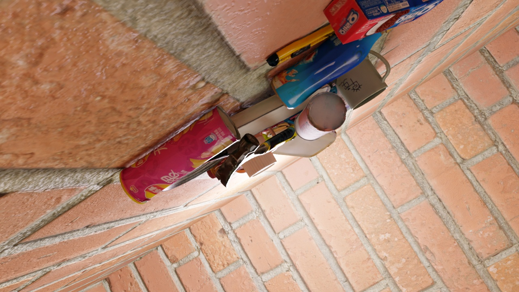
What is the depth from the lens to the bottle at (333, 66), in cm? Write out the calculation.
Edges: (281, 100), (381, 32)
Physical size across the line of sight: about 20.1 cm
Size in the image = sqrt((381 - 281)^2 + (100 - 32)^2) = 121 px
Focal length: about 370 px
Distance = focal length * physical size / size in the image = 370 * 20.1 / 121 = 61.5 cm
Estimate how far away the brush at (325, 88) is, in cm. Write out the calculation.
Edges: (284, 121), (336, 85)
Physical size across the line of sight: about 14.6 cm
Size in the image = sqrt((336 - 284)^2 + (121 - 85)^2) = 63 px
Distance = focal length * physical size / size in the image = 370 * 14.6 / 63 = 85.7 cm
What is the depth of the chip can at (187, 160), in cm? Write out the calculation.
Edges: (126, 194), (233, 122)
Physical size across the line of sight: about 22.1 cm
Size in the image = sqrt((233 - 126)^2 + (194 - 122)^2) = 129 px
Distance = focal length * physical size / size in the image = 370 * 22.1 / 129 = 63.4 cm
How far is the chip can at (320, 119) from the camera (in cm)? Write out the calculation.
Edges: (338, 95), (305, 139)
Physical size across the line of sight: about 10.8 cm
Size in the image = sqrt((338 - 305)^2 + (139 - 95)^2) = 55 px
Distance = focal length * physical size / size in the image = 370 * 10.8 / 55 = 72.7 cm
